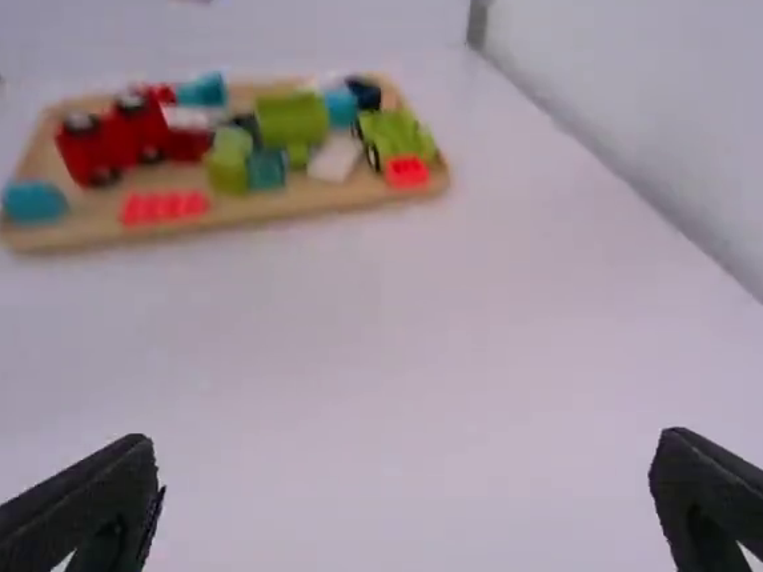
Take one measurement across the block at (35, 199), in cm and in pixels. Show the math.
Real span ≈ 3.4 cm
Edge pixels: (35, 180), (35, 223)
Span in the image = 223 − 180 = 43 px
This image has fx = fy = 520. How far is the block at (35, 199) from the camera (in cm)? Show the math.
Distance = focal length × real span / span in the image = 520 × 3.4 / 43 = 41.1 cm
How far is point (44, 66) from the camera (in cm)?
64.3
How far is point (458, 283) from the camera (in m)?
0.396
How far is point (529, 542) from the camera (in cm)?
25.6
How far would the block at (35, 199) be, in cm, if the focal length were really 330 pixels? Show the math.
Distance = focal length × real span / span in the image = 330 × 3.4 / 43 = 26.1 cm
